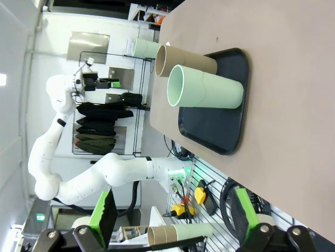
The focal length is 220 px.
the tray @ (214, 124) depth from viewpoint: 58cm
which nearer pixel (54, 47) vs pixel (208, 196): pixel (208, 196)
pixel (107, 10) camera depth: 393cm
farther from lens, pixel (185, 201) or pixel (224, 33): pixel (185, 201)
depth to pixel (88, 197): 396cm
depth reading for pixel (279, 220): 49cm
